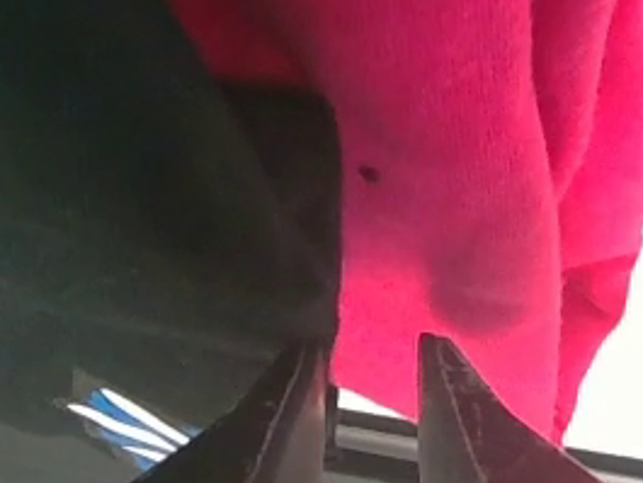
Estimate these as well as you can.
If you measured straight from the surface at 3,438 to the surface at 624,365 with a ruler, what would you get? About 23.4 cm
Estimate the true distance between the surface at 263,425 and the surface at 285,362. About 2.6 cm
I want to know how far the surface at 624,365 is from the camera. About 25.3 cm
Which one is deeper in the image, the surface at 285,362 or the surface at 209,6? The surface at 285,362
